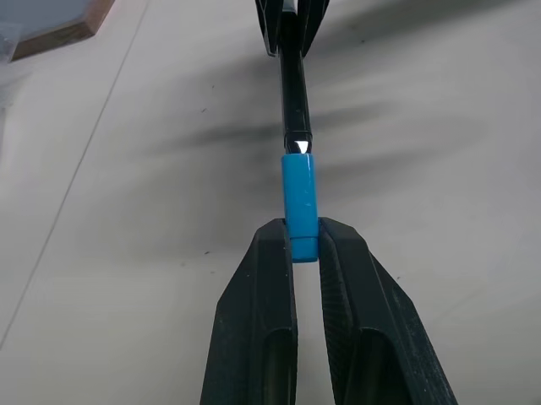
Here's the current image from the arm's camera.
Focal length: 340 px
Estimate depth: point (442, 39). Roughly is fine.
The estimated depth of point (442, 39) from the camera is 212 mm.

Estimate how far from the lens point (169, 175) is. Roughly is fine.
From the viewpoint of this photo, point (169, 175) is 219 mm away.

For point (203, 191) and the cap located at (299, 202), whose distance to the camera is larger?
Between point (203, 191) and the cap located at (299, 202), the one lying at greater depth is point (203, 191).

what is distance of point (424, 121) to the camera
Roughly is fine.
In camera coordinates, point (424, 121) has a depth of 181 mm.

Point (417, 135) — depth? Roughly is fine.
The camera sees point (417, 135) at a depth of 177 mm.

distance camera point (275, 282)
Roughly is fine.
The camera's distance to point (275, 282) comes out to 69 mm.

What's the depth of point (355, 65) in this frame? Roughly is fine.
Point (355, 65) lies at roughly 221 mm from the camera.

